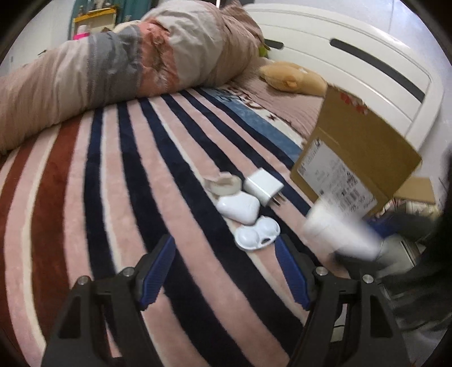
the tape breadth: 50 mm
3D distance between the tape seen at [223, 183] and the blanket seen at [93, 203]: 181 mm
